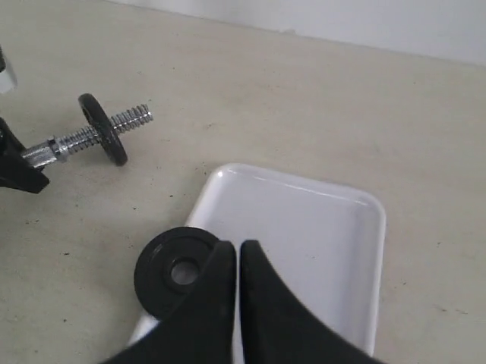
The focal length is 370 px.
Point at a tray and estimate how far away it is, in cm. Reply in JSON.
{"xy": [304, 235], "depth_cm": 39.4}
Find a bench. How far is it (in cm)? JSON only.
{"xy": [342, 98], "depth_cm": 54.1}
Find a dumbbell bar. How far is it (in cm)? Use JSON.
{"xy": [134, 118], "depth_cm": 42.9}
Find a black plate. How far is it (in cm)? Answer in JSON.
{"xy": [156, 277], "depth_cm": 34.4}
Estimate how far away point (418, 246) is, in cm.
38.0
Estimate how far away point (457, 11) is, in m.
0.52
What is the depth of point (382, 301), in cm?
34.6
